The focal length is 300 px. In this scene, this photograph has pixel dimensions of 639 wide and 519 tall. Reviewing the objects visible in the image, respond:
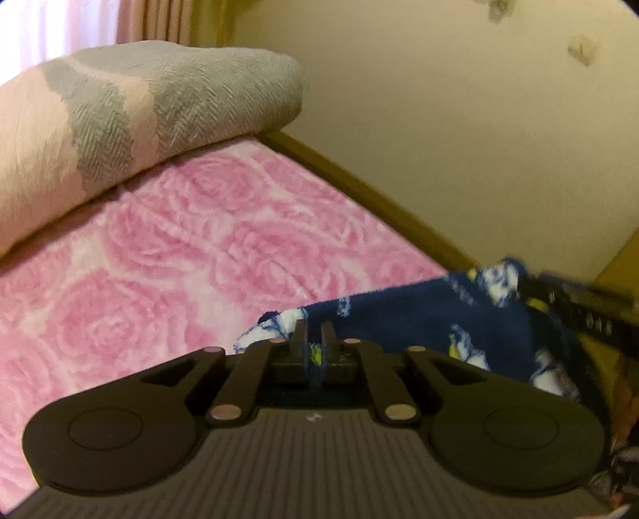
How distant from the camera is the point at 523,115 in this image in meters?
0.79

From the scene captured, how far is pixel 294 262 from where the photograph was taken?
0.930 feet

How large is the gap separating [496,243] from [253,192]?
43.07 inches

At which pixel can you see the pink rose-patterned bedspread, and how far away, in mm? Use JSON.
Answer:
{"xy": [180, 260], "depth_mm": 259}

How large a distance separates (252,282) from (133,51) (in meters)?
0.61

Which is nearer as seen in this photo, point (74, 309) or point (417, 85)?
point (74, 309)

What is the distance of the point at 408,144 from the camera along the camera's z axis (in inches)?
46.65

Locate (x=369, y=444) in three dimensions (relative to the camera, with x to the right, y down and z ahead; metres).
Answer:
(0.011, 0.038, 0.050)

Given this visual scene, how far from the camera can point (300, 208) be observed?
0.34 m

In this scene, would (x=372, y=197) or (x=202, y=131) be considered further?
(x=372, y=197)

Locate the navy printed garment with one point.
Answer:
(459, 319)

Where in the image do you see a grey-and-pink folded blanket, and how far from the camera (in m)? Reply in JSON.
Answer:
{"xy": [120, 112], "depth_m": 0.237}

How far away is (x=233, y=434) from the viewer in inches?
2.06

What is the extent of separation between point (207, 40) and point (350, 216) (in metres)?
1.53

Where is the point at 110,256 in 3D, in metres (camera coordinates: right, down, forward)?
(-0.203, 0.000, 0.245)

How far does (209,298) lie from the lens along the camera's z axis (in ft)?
0.79

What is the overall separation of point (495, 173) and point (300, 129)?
3.528 ft

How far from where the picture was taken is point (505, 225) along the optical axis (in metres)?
1.01

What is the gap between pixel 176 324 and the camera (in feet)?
0.71

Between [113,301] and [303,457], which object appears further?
[113,301]
